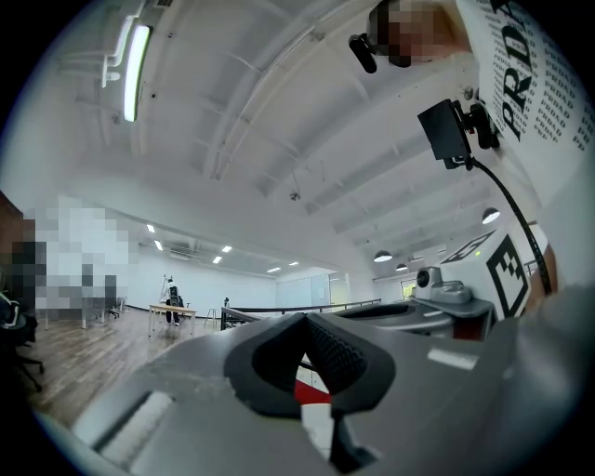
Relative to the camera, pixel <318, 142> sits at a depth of one hundred ninety-six centimetres.
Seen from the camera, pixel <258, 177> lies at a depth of two hundred sixty-four centimetres.
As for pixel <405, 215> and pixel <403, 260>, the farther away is pixel <403, 260>.
